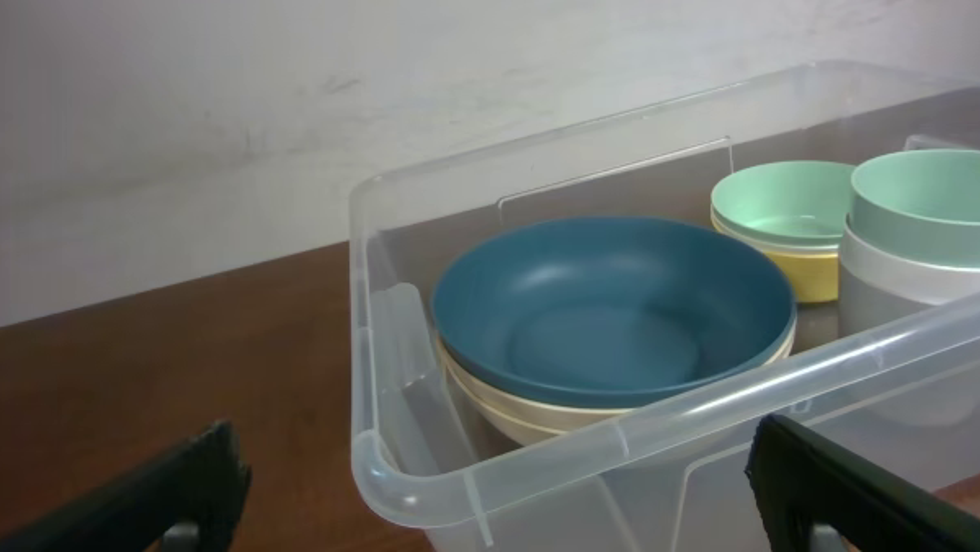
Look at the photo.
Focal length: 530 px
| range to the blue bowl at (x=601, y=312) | 37.1 cm |
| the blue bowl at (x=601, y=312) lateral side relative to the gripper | right |
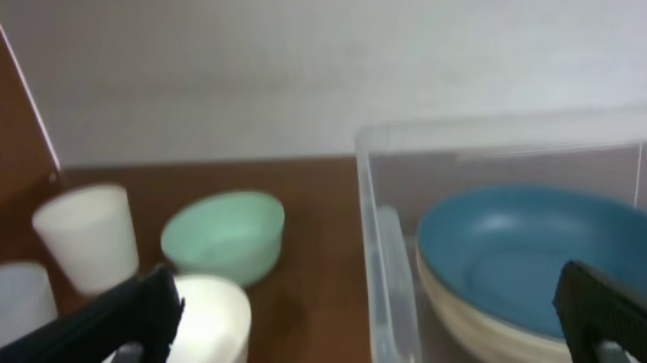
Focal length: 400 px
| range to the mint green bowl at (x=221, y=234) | 44.4 cm |
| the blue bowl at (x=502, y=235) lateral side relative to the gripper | right |
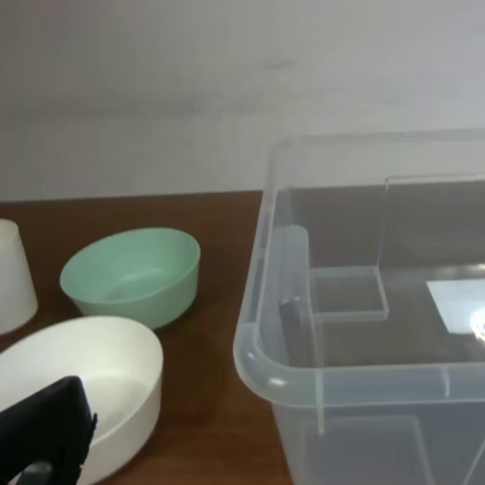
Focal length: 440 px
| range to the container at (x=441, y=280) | 41.1 cm |
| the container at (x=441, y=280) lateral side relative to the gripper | right |
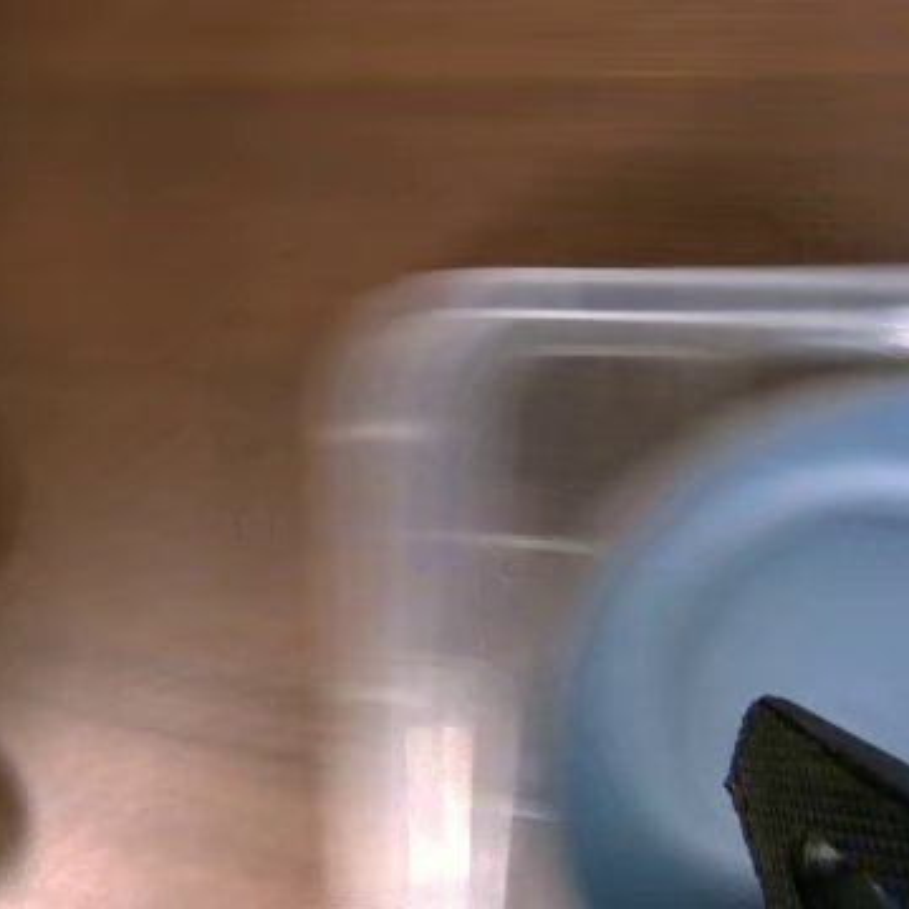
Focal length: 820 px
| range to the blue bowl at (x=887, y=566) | 24.8 cm |
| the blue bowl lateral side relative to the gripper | right |
